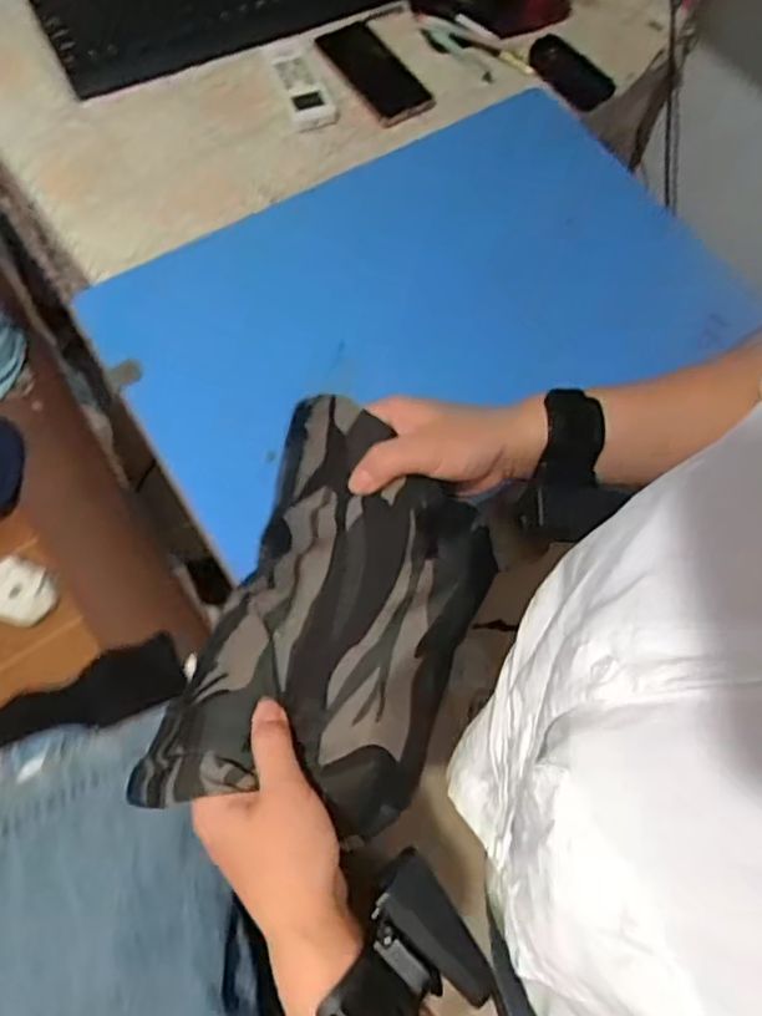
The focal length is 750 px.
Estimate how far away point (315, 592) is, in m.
0.40
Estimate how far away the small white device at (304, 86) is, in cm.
89.0
